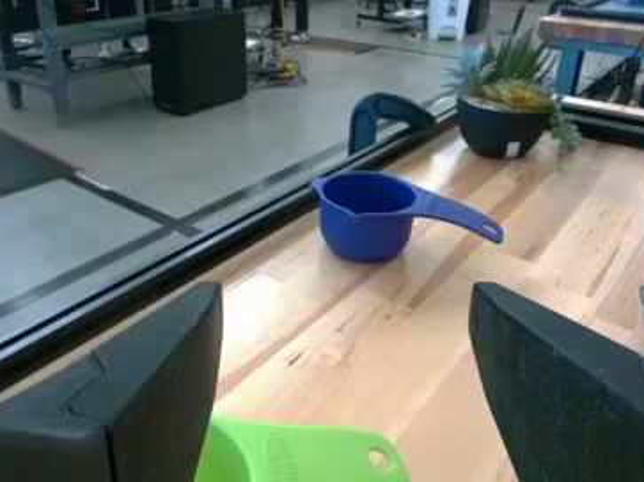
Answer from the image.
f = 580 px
Using the gripper's own axes, the move from the fingertips to the small green plastic measuring cup at pixel x=275, y=468 is 2.0 cm to the left, 10.8 cm down and 7.1 cm forward.
In the gripper's forward direction, the gap from the tips to the dark blue-purple cup at pixel x=371, y=197 measures 35.1 cm.
Compared with the fingertips, the dark blue-purple cup at pixel x=371, y=197 sits off to the side by 4.5 cm to the right.
